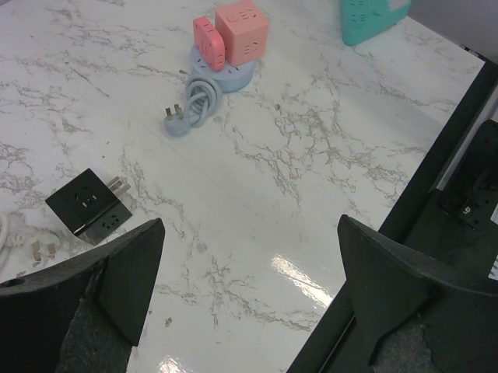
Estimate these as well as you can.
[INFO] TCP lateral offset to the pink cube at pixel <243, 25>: Left 12 mm.
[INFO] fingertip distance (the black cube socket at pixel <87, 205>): 260 mm.
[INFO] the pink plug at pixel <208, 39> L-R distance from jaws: Left 59 mm.
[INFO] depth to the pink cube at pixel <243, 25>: 420 mm.
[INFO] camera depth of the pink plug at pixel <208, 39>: 412 mm.
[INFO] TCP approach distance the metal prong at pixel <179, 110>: 270 mm.
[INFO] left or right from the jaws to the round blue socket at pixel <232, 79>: Left.
